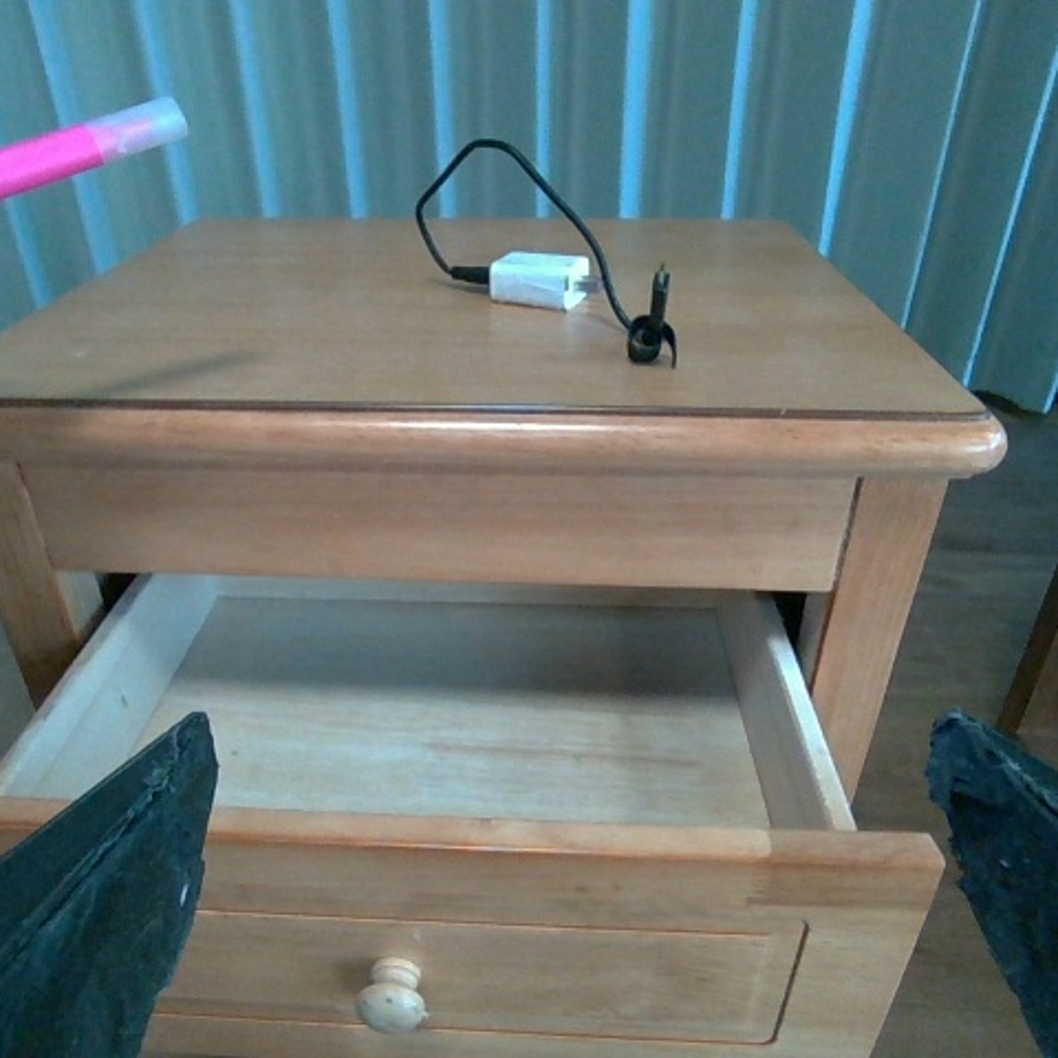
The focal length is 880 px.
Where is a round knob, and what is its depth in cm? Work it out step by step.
Pixel: (391, 1003)
Edges: (358, 996), (422, 996)
Size in pixels = 422 − 358 = 64 px
Physical size ≈ 2.3 cm
Depth = focal length × physical size / size in pixels = 880 × 2.3 / 64 = 31.6 cm
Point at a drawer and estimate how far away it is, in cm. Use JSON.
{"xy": [563, 799], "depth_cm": 43.6}
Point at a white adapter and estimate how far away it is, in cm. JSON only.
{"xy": [547, 281], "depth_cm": 47.2}
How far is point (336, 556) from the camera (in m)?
0.41
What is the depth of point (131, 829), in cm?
7.9
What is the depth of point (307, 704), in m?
0.50
